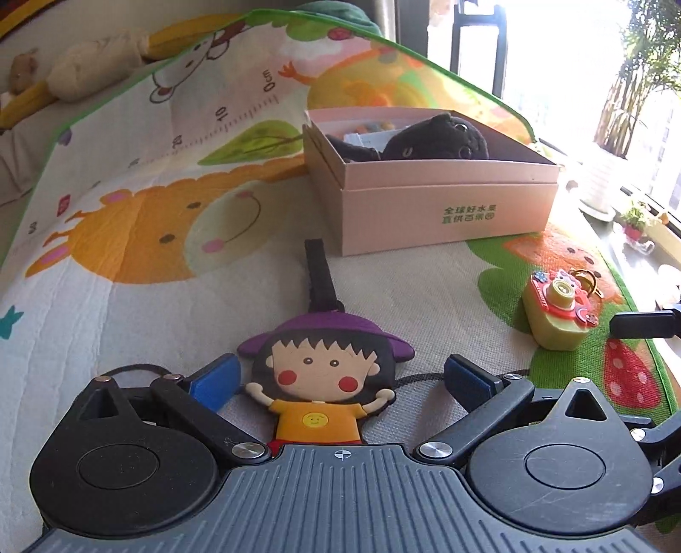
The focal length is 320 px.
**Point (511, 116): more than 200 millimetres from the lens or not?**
yes

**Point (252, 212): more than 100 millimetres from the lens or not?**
yes

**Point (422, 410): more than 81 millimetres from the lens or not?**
yes

